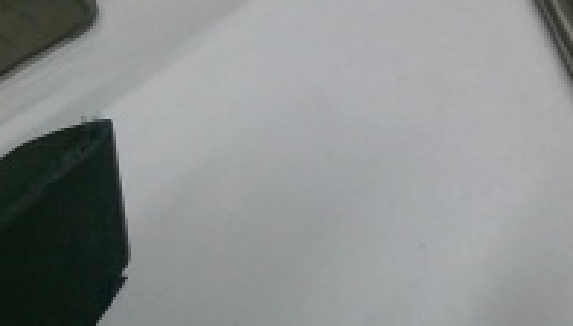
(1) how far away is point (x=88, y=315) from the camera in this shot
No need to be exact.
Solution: The camera is 8cm from point (x=88, y=315).
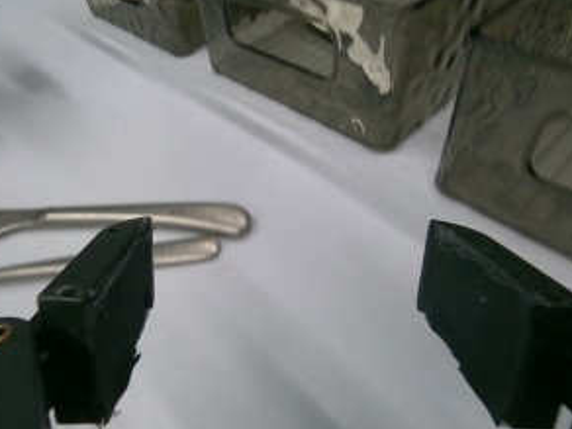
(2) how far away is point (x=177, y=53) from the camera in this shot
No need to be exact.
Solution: The camera is 32cm from point (x=177, y=53).
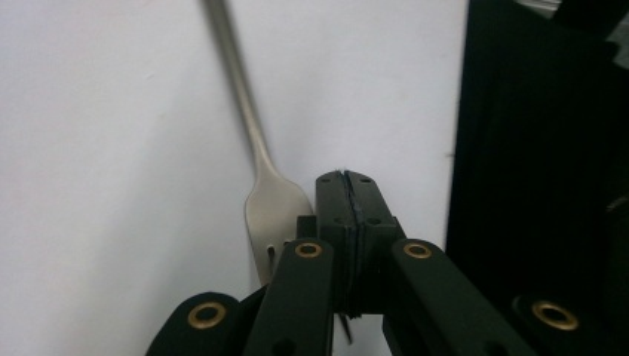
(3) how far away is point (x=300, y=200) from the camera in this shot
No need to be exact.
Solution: The camera is 10cm from point (x=300, y=200).
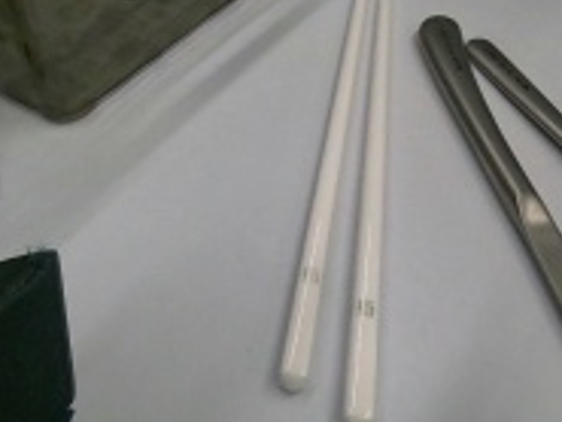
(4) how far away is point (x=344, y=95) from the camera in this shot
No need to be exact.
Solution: The camera is 24cm from point (x=344, y=95).
